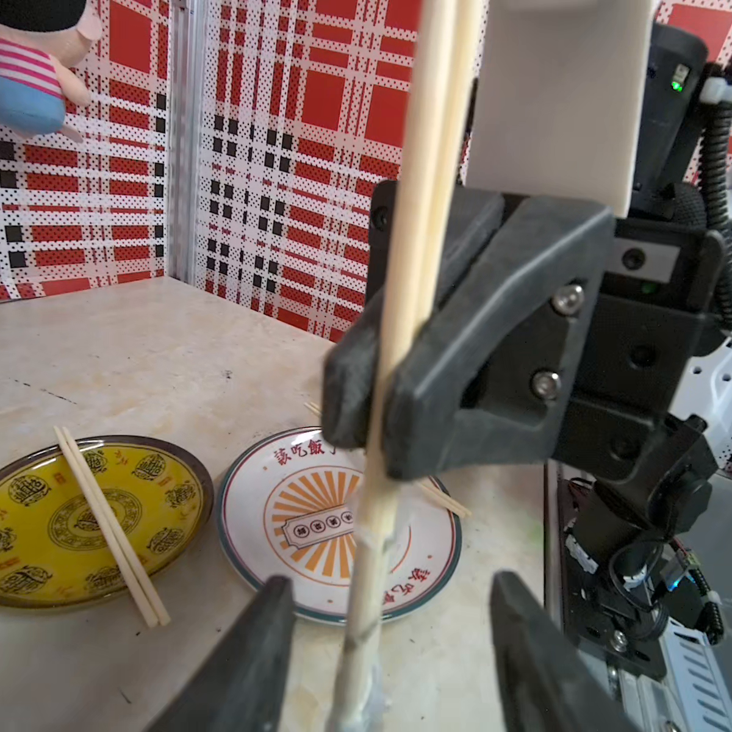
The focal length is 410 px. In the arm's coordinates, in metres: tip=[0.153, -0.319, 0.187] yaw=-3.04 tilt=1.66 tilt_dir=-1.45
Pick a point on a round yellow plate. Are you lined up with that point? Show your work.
Round yellow plate: at (26, 552)
Going straight down, the gripper lands at: (389, 594)
Offset right in the picture ≈ -0.198 m
Offset up in the picture ≈ 0.132 m
Picture right, in the arm's axes = (cos(yaw), sin(yaw)) = (cos(-3.04), sin(-3.04)) = (-0.995, -0.101)
Picture up, in the arm's axes = (-sin(yaw), cos(yaw)) = (0.101, -0.995)
Move = offset right × picture right + offset up × picture up = -0.198 × (-0.995, -0.101) + 0.132 × (0.101, -0.995) = (0.210, -0.111) m
Goal = tip + move = (0.153, -0.319) + (0.210, -0.111) = (0.363, -0.430) m
Length of the move = √(0.210² + (-0.111)²) = 0.238 m
Lined up (within 0.02 m)? 0.238 ≥ 0.02, so no
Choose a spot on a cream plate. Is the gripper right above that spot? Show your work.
Cream plate: at (287, 520)
Going straight down, the gripper lands at: (389, 594)
Offset right in the picture ≈ -0.045 m
Offset up in the picture ≈ 0.196 m
Picture right, in the arm's axes = (cos(yaw), sin(yaw)) = (cos(-3.04), sin(-3.04)) = (-0.995, -0.101)
Picture up, in the arm's axes = (-sin(yaw), cos(yaw)) = (0.101, -0.995)
Move = offset right × picture right + offset up × picture up = -0.045 × (-0.995, -0.101) + 0.196 × (0.101, -0.995) = (0.065, -0.190) m
Goal = tip + move = (0.153, -0.319) + (0.065, -0.190) = (0.218, -0.509) m
Length of the move = √(0.065² + (-0.190)²) = 0.201 m
Lined up (within 0.02 m)? 0.201 ≥ 0.02, so no
